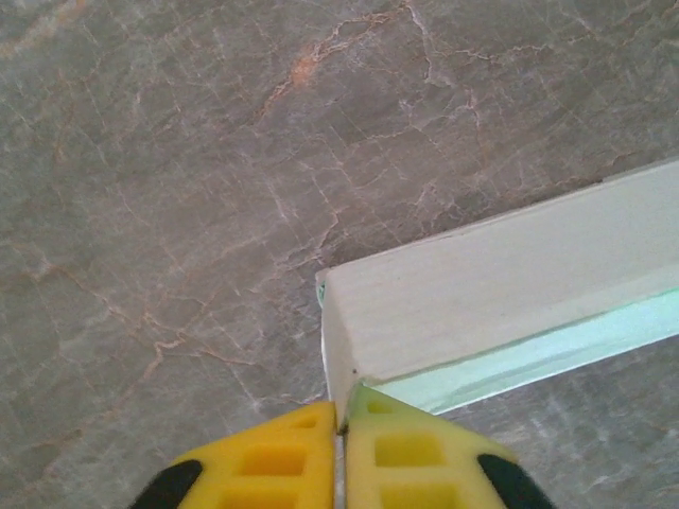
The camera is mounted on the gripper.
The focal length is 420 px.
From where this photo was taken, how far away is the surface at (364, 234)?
~204 mm

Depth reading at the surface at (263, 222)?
~202 mm

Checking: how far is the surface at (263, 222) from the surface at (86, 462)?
~143 mm

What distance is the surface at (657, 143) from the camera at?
~211 mm

